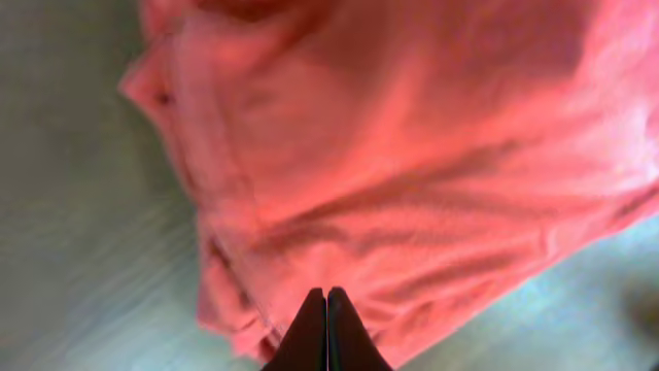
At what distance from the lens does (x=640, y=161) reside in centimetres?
22.9

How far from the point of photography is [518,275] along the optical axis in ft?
0.744

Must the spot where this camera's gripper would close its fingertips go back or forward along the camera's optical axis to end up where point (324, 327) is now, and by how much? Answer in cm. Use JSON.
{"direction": "back", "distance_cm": 2.3}

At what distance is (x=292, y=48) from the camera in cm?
17.0

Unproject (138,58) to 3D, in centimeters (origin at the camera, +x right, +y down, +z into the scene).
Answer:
(-9.1, -6.1, 15.7)

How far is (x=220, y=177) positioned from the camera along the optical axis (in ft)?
0.565

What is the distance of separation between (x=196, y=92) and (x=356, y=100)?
0.081 meters

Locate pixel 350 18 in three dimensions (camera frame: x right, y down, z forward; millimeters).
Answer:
(10, -87, 173)

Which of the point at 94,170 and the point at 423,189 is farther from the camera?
the point at 423,189

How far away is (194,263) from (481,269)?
176 millimetres

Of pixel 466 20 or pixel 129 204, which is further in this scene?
pixel 466 20

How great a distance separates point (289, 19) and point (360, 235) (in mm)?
121

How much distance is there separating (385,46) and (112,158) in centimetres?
14.9

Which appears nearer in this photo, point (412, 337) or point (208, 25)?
point (208, 25)

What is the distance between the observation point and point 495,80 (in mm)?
196

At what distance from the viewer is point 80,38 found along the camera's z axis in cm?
15.1

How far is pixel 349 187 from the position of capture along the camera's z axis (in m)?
0.189

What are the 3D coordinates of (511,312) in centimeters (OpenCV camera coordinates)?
(13.0, 9.1, 23.9)

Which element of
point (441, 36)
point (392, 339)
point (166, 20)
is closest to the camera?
point (166, 20)

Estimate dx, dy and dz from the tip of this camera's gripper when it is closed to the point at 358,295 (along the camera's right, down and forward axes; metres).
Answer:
(0.017, 0.031, 0.104)

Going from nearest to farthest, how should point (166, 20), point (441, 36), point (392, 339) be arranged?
point (166, 20)
point (441, 36)
point (392, 339)

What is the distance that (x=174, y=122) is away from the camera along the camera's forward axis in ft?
0.534

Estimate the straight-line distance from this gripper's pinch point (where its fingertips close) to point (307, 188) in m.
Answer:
0.094

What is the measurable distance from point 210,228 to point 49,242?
76mm

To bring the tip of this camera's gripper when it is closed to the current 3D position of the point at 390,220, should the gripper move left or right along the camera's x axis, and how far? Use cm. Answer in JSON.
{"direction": "right", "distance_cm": 3.6}

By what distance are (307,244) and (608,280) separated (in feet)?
0.793

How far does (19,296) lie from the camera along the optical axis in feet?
0.535
